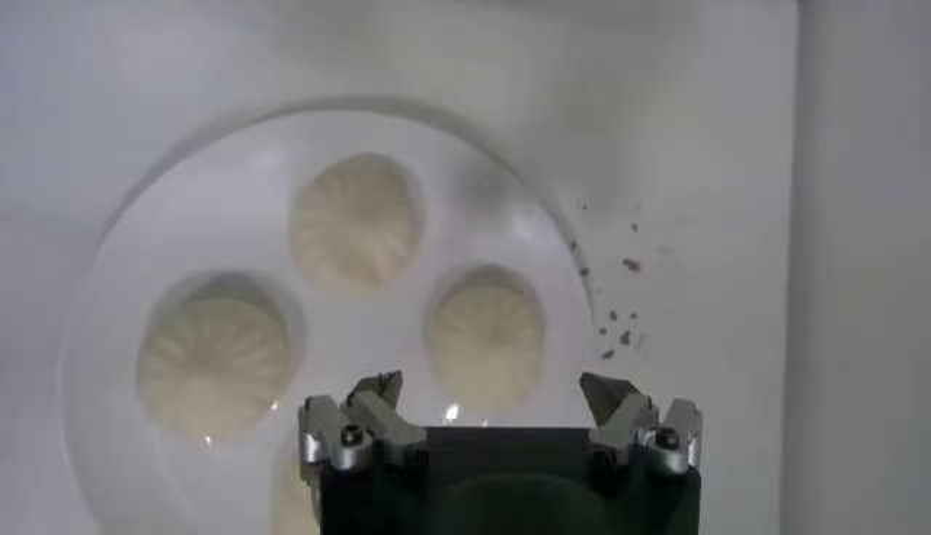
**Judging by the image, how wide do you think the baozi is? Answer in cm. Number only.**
8.7

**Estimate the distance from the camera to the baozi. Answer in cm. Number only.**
33.5

